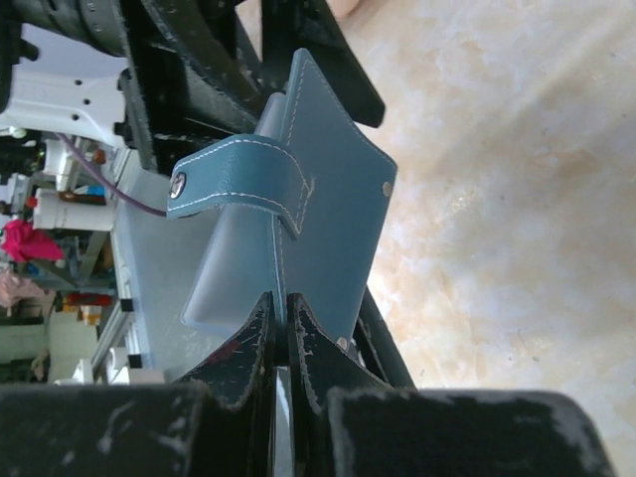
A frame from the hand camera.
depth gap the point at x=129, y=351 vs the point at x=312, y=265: 68.4 centimeters
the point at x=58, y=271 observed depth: 326.2 centimeters
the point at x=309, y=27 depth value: 21.5 centimeters
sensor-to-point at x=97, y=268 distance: 362.2 centimeters
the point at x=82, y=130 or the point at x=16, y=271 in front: the point at x=82, y=130
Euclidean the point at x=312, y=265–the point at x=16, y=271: 353.1 centimeters
